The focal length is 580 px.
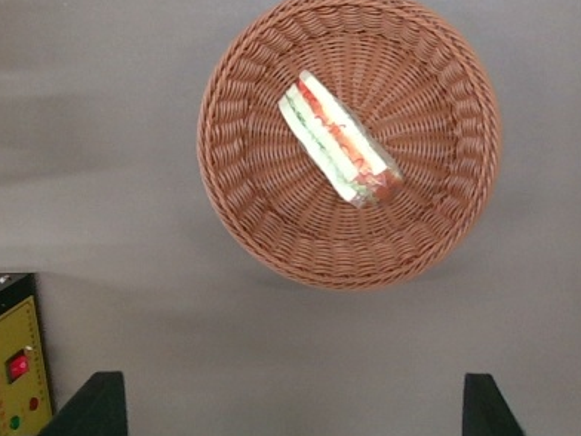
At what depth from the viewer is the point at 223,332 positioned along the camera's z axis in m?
0.673

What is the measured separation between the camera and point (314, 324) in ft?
2.156

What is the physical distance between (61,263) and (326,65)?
1.220 feet

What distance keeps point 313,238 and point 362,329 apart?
0.411ft

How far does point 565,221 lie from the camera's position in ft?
1.953

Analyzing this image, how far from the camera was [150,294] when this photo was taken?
0.672 metres

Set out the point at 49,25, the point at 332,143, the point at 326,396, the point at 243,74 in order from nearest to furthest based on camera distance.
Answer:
1. the point at 332,143
2. the point at 243,74
3. the point at 49,25
4. the point at 326,396

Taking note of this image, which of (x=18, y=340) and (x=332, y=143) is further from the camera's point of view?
(x=18, y=340)

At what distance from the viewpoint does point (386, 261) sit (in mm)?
592

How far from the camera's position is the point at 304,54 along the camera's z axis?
57.6cm

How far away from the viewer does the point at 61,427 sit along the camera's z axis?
0.125 meters

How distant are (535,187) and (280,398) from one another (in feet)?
1.234

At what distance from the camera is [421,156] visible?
586mm

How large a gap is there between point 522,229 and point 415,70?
0.207 metres

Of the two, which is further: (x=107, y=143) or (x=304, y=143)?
(x=107, y=143)

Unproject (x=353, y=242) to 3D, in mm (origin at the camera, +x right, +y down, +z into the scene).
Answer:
(68, 26, 610)

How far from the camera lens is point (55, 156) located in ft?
2.122

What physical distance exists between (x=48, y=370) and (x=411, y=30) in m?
0.564

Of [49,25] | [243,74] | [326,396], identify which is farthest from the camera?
[326,396]

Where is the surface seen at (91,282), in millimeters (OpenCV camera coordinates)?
(-224, 73, 677)

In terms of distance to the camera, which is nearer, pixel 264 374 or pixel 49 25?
pixel 49 25

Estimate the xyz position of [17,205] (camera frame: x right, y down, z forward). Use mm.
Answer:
(-302, -15, 666)

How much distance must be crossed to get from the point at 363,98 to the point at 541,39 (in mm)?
191
